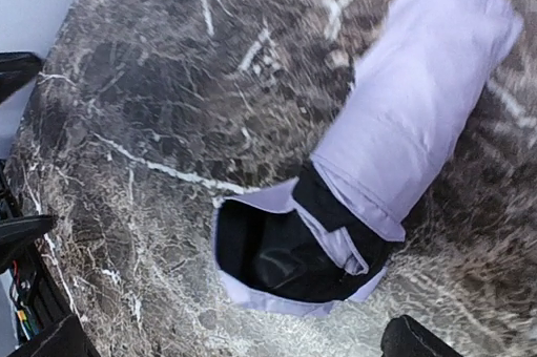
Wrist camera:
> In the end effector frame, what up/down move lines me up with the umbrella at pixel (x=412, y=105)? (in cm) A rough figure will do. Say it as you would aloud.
Up five centimetres
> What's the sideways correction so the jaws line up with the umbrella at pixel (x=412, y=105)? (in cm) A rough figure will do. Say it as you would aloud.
Right seven centimetres
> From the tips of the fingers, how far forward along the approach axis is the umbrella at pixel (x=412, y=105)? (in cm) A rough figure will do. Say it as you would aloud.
Six centimetres
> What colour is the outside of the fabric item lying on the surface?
The outside of the fabric is light purple.
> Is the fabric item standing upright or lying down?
It is lying down on the surface.
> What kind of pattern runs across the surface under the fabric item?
Marble-like with pale veins
